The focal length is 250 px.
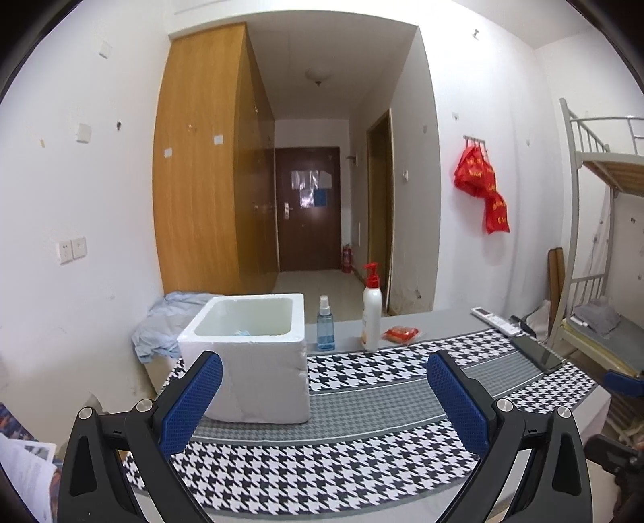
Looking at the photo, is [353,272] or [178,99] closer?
[178,99]

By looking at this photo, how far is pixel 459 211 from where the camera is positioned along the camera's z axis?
1.406 m

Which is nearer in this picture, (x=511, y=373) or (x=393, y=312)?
(x=511, y=373)

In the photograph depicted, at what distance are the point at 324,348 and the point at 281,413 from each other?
0.784 ft

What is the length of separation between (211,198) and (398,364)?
1.375 m

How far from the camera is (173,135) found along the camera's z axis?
1.178m

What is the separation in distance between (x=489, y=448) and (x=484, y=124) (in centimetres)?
199.5

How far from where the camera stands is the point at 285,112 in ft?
10.134

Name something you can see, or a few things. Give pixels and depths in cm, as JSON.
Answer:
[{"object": "blue spray bottle", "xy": [325, 324], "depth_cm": 54.6}, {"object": "red packet", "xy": [401, 335], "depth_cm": 57.1}, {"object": "white foam box", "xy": [258, 354], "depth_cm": 30.1}, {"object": "red pump", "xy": [371, 310], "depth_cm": 51.8}]

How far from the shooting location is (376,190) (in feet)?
9.132

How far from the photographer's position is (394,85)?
1676 mm

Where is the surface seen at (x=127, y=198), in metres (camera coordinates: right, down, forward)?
(-1.100, -0.456, 1.008)

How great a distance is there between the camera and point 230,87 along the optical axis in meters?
1.134

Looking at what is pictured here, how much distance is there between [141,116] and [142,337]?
1.323m

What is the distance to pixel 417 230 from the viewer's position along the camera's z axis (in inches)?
69.08

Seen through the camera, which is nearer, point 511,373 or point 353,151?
point 511,373

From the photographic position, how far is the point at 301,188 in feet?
12.288

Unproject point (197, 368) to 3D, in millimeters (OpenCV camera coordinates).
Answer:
(-54, 38, 91)
